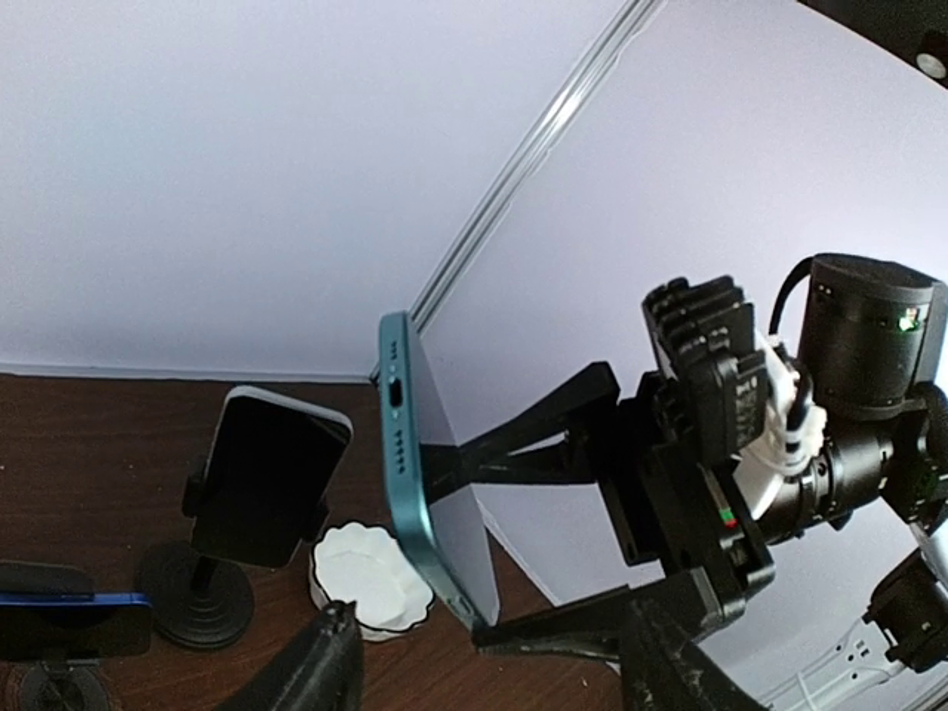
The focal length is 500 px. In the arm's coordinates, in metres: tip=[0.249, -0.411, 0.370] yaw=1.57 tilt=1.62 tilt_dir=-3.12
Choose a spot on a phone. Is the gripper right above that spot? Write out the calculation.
Phone: pixel (433, 547)
Where the gripper would land: below the picture
Offset right in the picture ≈ -0.019 m
Offset up in the picture ≈ 0.009 m
Picture right, in the arm's axes = (cos(yaw), sin(yaw)) = (cos(1.57), sin(1.57)) = (0.001, 1.000)
Picture up, in the arm's axes = (-sin(yaw), cos(yaw)) = (-1.000, 0.001)
Move = offset right · picture right + offset up · picture up = -0.019 · (0.001, 1.000) + 0.009 · (-1.000, 0.001) = (-0.009, -0.019) m
Target = tip + move = (0.249, -0.411) + (-0.009, -0.019) = (0.240, -0.430) m
Length of the move = √((-0.009)² + (-0.019)²) = 0.021 m
Lined up (within 0.02 m)? 0.021 ≥ 0.02, so no
